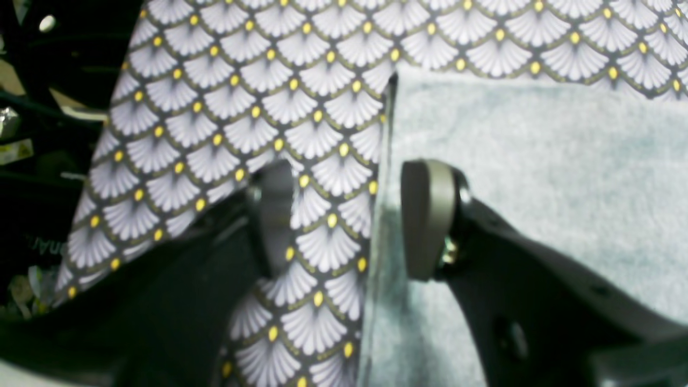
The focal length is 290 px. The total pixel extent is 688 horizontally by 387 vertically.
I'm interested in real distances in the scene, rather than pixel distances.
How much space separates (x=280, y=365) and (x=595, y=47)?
0.233 m

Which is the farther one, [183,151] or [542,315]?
[183,151]

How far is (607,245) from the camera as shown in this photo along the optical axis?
13.3cm

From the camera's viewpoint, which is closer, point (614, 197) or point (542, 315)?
point (542, 315)

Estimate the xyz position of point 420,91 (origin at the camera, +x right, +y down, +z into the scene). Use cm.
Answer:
(3.8, -5.7, 15.7)

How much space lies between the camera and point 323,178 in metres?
0.159

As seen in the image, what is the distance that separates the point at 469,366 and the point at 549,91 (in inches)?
5.55

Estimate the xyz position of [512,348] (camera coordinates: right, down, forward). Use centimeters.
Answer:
(3.8, 3.6, 6.9)

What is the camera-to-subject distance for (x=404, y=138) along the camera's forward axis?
6.12 inches

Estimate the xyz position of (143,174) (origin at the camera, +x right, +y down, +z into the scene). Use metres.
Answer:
(-0.125, -0.013, 0.175)

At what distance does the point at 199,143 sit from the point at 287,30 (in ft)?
0.291

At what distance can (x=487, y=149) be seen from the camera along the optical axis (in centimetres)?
14.9

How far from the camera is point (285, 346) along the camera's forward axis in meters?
0.147

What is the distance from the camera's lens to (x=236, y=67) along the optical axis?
0.595 ft

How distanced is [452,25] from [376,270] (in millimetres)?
144

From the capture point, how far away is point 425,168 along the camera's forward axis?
0.092 metres

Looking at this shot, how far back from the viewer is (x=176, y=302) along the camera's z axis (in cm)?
6.1

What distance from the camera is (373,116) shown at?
0.162 meters

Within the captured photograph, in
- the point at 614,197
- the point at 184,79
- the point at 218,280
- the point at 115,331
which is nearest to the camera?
the point at 115,331

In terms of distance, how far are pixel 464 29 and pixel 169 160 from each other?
189 mm

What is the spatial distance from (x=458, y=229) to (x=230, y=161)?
13.4cm

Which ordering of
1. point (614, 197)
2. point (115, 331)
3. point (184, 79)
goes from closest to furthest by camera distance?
1. point (115, 331)
2. point (614, 197)
3. point (184, 79)
